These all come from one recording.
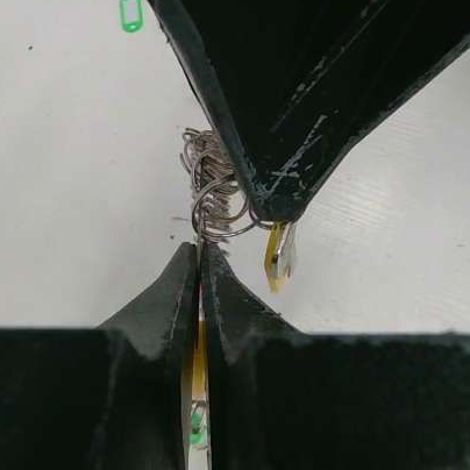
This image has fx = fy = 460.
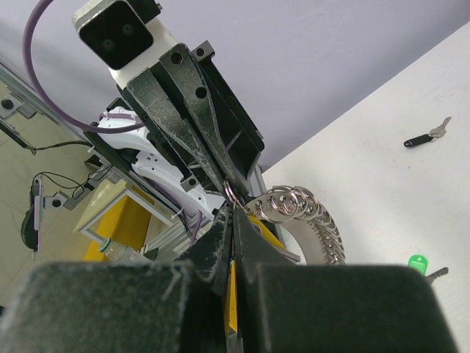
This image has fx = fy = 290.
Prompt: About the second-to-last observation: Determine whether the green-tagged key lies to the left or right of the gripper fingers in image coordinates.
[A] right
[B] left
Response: [B] left

